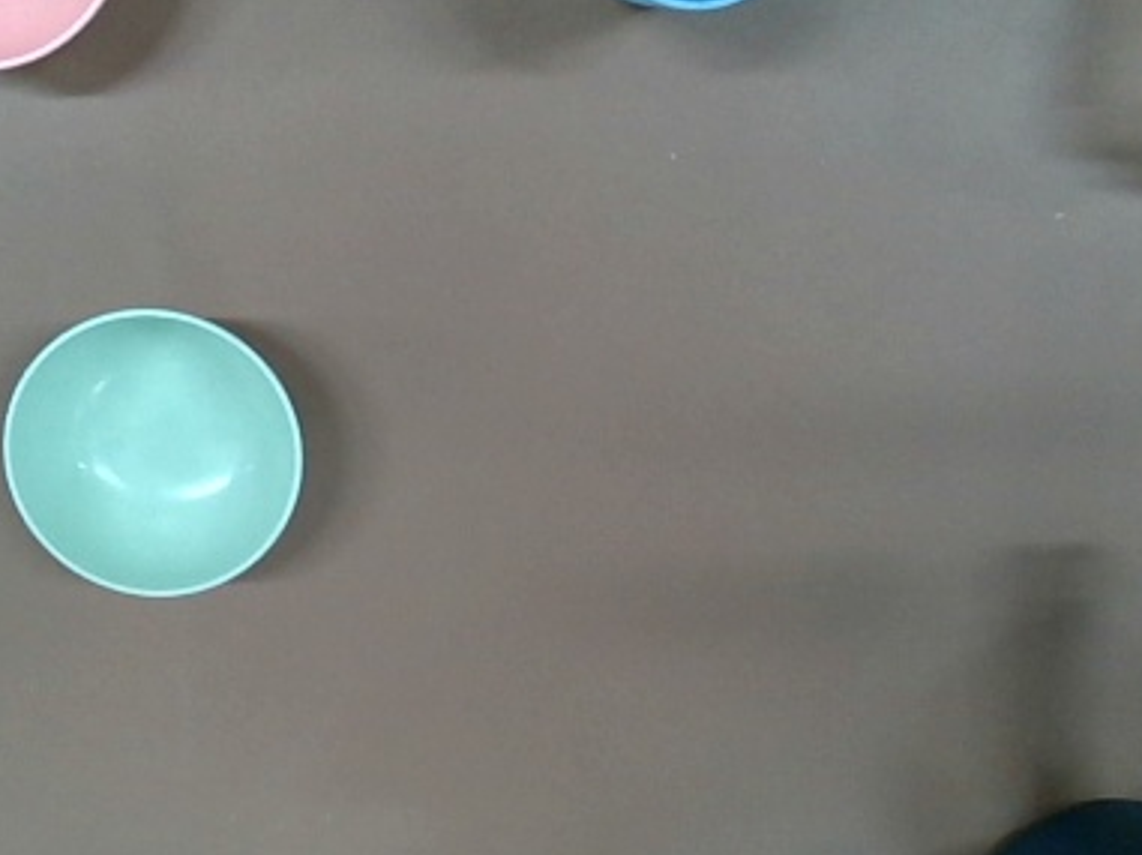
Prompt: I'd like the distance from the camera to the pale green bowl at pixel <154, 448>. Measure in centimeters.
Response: 58.7 cm.

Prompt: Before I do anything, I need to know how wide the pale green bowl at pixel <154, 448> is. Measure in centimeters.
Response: 14.0 cm.

